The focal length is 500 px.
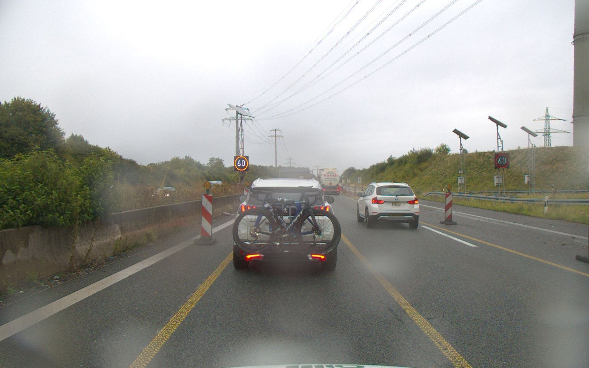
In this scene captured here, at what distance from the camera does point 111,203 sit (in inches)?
392

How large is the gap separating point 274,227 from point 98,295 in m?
2.79

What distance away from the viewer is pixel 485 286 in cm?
745

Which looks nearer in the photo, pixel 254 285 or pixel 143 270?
pixel 254 285

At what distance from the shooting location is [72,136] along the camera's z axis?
7791 cm

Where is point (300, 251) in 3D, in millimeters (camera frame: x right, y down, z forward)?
(13, 1005, 7352)

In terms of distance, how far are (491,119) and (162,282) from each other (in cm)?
3695

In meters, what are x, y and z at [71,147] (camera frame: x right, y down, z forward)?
(-33.81, -4.68, 73.67)

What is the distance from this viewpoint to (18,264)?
6987 mm

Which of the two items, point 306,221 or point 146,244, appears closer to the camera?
point 306,221

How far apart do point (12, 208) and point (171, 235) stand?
667 cm

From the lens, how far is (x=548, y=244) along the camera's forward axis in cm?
1270

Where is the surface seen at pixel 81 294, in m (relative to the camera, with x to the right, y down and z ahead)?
(-2.89, 1.44, 6.58)

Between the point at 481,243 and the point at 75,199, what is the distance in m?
9.63

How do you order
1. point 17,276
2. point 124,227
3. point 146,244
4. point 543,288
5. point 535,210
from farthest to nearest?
point 535,210 → point 146,244 → point 124,227 → point 543,288 → point 17,276

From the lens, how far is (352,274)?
8439 mm

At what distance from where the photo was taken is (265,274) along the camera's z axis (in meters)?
7.70

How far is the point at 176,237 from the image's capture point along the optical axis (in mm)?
13704

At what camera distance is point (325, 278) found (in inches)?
300

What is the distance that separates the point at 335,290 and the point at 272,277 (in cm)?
94

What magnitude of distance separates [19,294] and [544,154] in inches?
2815

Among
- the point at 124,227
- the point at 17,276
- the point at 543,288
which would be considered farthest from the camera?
the point at 124,227

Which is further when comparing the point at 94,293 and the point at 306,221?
the point at 306,221
